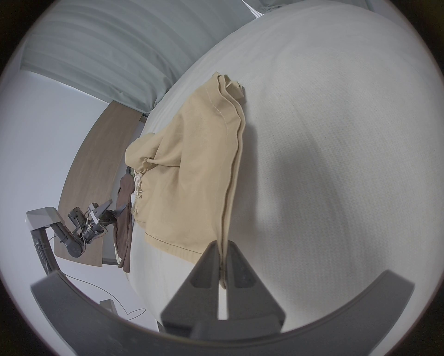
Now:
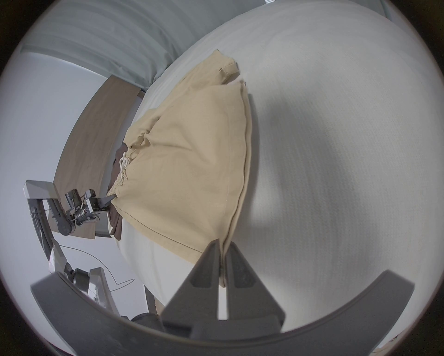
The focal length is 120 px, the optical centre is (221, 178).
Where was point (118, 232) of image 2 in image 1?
[127, 264]
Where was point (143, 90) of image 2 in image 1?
[145, 115]
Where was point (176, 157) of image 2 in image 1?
[186, 203]
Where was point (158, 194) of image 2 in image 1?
[169, 241]
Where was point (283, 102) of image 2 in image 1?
[309, 141]
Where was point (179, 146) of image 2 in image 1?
[188, 191]
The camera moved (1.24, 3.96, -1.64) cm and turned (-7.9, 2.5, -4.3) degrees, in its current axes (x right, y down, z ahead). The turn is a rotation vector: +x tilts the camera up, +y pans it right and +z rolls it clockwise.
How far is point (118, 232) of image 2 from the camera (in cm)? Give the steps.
In image 1: (127, 264)
Lens distortion: too large to triangulate
Depth ≈ 36.4 cm
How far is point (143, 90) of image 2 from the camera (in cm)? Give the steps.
In image 1: (145, 115)
Lens distortion: too large to triangulate
Depth ≈ 100.6 cm
